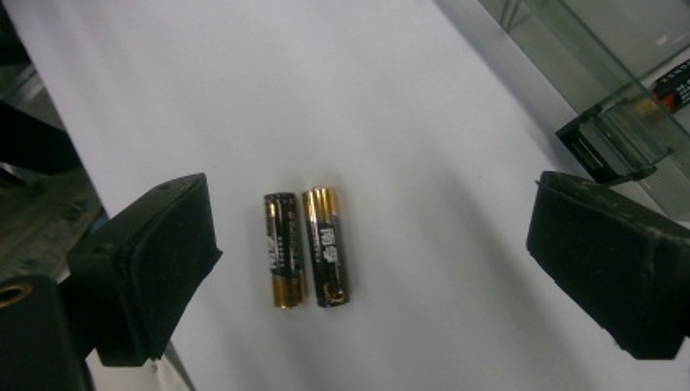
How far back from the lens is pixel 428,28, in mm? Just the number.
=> 150
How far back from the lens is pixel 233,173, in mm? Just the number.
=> 171
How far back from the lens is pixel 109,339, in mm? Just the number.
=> 62
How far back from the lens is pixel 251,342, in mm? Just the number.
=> 165
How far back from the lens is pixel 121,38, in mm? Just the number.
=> 191
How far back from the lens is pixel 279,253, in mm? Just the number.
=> 150
